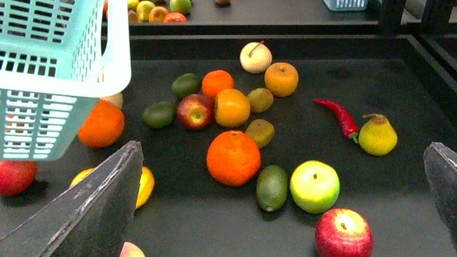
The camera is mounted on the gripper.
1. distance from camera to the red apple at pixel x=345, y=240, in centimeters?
Depth: 47.2 cm.
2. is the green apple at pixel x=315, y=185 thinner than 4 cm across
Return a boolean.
false
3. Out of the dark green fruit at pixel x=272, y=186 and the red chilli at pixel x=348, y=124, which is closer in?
the dark green fruit
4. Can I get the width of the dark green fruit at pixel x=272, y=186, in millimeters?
My estimate is 53 mm.
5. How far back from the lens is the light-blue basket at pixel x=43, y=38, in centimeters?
57.2 cm, roughly.
